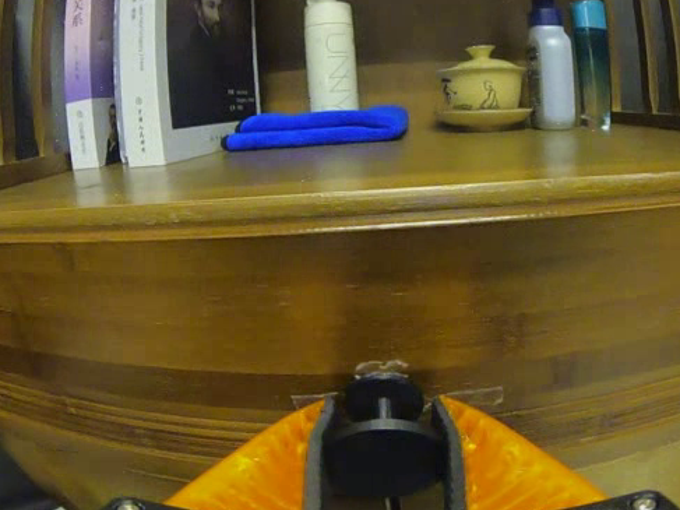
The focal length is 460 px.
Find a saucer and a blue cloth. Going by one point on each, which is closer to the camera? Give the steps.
Saucer: at (464, 119), depth ≈ 36.8 cm
Blue cloth: at (377, 122), depth ≈ 33.3 cm
Depths: 33.3 < 36.8
Closer: blue cloth
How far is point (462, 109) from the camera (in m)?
0.371
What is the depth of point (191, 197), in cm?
16.0
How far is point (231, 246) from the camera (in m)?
0.146
